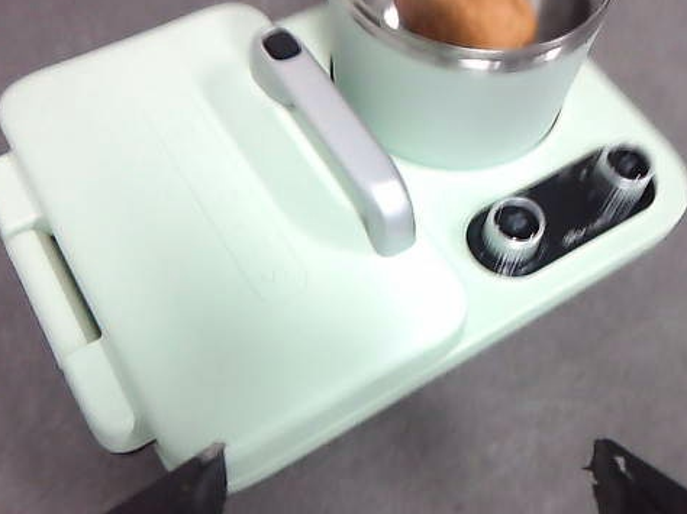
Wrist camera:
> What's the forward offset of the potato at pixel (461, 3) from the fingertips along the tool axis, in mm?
286
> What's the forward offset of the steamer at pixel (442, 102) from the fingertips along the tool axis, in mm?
262
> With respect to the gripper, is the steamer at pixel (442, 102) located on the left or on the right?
right
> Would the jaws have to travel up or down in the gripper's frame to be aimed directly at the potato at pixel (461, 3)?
up
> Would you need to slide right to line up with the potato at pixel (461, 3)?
yes
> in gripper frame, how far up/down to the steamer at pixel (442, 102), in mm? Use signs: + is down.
-50
